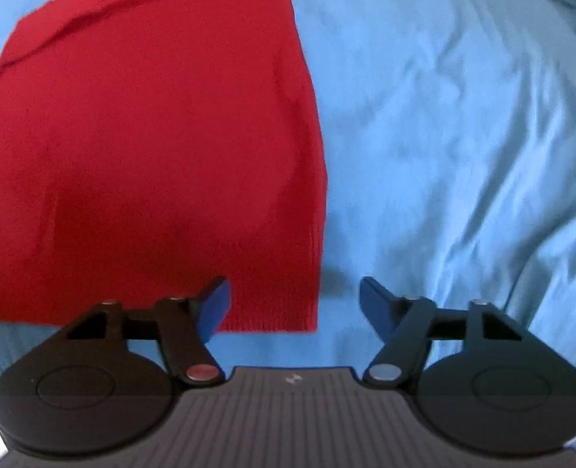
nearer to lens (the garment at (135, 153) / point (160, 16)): the garment at (135, 153)
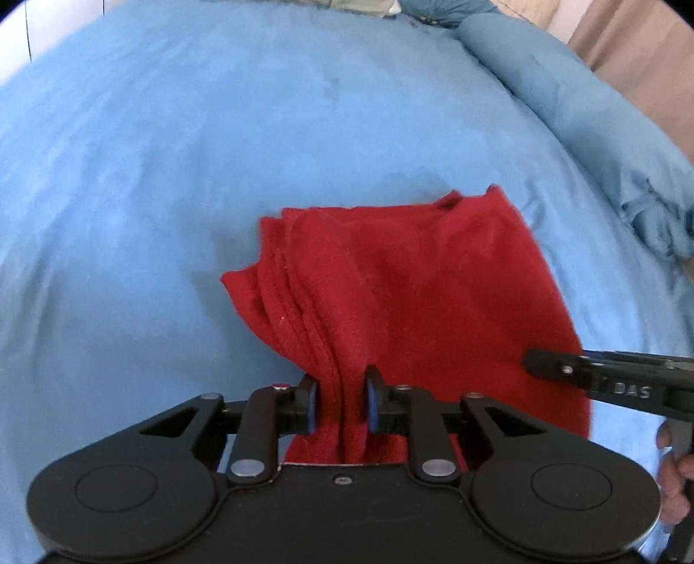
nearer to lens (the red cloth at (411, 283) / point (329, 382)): point (329, 382)
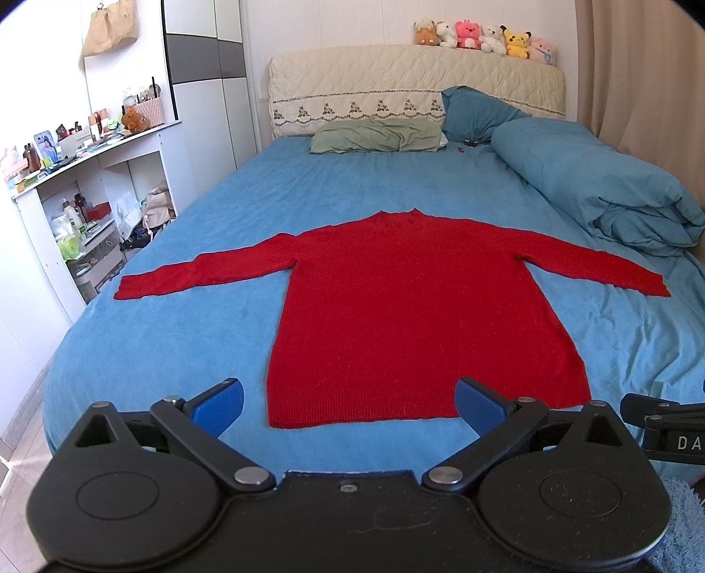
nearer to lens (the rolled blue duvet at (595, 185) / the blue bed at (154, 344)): the blue bed
